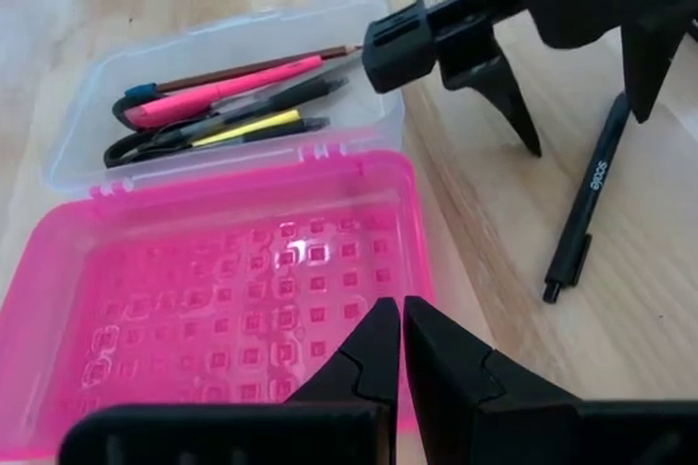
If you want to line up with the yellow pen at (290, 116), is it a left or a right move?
left
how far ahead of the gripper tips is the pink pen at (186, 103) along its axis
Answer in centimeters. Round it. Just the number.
20
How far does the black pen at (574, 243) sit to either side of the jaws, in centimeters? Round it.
10 right
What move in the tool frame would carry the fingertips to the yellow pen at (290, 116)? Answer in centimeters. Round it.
6 left, 4 up and 19 forward
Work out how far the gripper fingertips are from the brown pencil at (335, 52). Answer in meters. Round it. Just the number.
0.25
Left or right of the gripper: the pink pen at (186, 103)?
left
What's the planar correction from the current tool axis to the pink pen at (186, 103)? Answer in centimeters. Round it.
13 left and 4 up
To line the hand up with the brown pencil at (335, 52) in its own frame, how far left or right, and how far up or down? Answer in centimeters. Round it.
3 left and 8 up
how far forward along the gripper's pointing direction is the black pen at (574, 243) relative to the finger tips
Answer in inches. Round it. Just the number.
4
